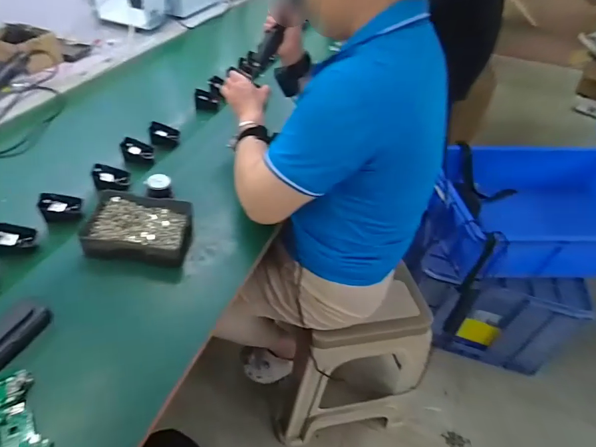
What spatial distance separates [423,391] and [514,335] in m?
0.349

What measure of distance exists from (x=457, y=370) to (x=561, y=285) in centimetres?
40.8

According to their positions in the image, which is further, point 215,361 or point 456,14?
point 456,14

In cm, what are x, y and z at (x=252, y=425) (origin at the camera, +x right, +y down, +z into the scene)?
(-13.5, 58.7, 111.4)

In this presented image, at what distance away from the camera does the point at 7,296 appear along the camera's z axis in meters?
0.550

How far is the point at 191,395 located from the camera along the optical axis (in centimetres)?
110.3

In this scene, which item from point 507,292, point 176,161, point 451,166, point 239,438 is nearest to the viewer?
point 176,161

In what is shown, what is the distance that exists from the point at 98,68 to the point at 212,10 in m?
0.654

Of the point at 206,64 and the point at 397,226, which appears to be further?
the point at 206,64

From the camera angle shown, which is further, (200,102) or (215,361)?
(215,361)

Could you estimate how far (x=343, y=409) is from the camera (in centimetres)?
116.5

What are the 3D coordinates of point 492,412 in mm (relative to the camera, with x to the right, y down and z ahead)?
(600, 588, 1239)

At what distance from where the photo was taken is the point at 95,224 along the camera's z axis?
62.1cm

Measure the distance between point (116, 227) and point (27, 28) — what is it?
82.4 cm

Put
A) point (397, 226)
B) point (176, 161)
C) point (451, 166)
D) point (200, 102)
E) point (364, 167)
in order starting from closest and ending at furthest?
point (364, 167)
point (397, 226)
point (176, 161)
point (200, 102)
point (451, 166)

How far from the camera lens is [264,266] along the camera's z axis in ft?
2.601

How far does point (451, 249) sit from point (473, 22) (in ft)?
2.847

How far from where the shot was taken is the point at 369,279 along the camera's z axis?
2.404ft

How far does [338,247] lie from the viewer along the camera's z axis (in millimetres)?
697

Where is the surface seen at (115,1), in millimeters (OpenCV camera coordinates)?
(-646, -783, 1314)

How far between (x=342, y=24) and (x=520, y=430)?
123.5 centimetres

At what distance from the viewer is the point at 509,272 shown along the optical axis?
3.925 ft

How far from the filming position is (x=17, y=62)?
94.0 centimetres
